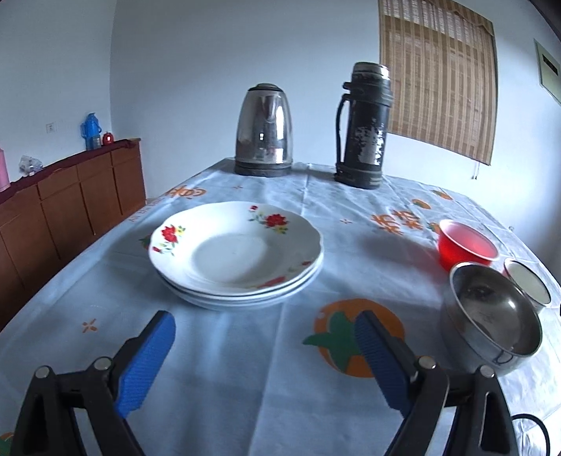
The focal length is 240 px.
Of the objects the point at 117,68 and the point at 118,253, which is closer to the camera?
the point at 118,253

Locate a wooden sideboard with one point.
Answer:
(54,214)

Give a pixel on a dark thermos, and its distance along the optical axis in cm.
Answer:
(365, 127), 52.7 cm

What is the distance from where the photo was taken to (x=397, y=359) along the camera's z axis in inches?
2.76

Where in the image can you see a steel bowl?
(495, 324)

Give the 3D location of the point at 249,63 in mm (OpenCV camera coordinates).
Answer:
(-215, -1310, 1582)

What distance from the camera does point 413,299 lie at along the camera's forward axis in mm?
234

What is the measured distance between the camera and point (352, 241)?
33.8cm

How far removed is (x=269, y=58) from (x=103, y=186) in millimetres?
1733

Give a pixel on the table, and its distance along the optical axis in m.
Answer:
(231, 411), 0.122 m

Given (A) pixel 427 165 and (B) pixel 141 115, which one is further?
(B) pixel 141 115

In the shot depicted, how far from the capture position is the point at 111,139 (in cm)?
179.2

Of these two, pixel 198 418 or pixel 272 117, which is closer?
pixel 198 418

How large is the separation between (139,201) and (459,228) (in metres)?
2.592

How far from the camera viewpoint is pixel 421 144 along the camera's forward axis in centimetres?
163.0

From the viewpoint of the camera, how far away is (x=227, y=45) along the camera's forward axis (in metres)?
1.519

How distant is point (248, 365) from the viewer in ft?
0.518

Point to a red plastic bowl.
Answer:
[467, 245]

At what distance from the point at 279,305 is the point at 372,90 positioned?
20.91 inches

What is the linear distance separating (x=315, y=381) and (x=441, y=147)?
6.946ft

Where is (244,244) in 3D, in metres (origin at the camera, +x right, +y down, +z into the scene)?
(-0.042, 0.019, 0.277)

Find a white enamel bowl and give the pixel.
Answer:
[526,285]

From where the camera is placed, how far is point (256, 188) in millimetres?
517
